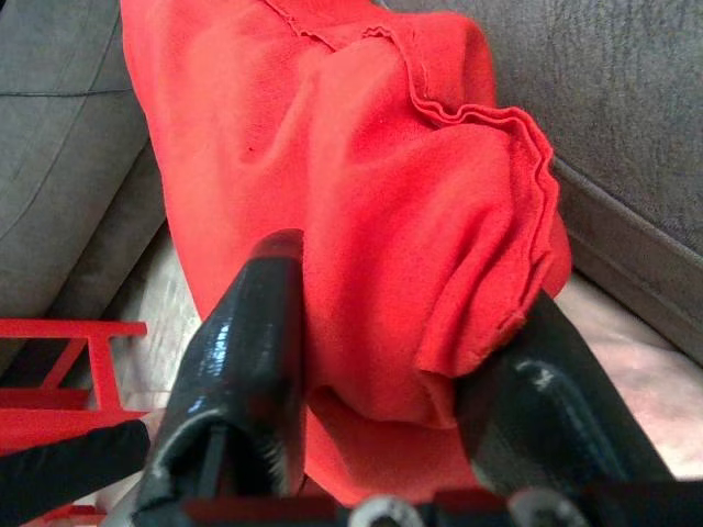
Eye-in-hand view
**Question:** Am I right that the point at column 81, row 139 is closer to the camera than the point at column 454, row 239, or not?
Options: No | Yes
**Answer:** No

**Question:** How much farther into the scene does the point at column 81, row 81 lie than the point at column 355, row 129?
Options: 70.7 centimeters | 48.1 centimeters
**Answer:** 70.7 centimeters

**Question:** depth of the point at column 224, row 181
Options: 26.0 centimeters | 12.4 centimeters
**Answer:** 12.4 centimeters

**Question:** At what distance from the camera does the point at column 456, row 269 appear?
Options: 6.3 centimeters | 3.1 centimeters
**Answer:** 6.3 centimeters

**Question:** i need the depth for the point at column 350, row 134
Options: 16.8 centimeters | 7.8 centimeters | 3.6 centimeters
**Answer:** 7.8 centimeters

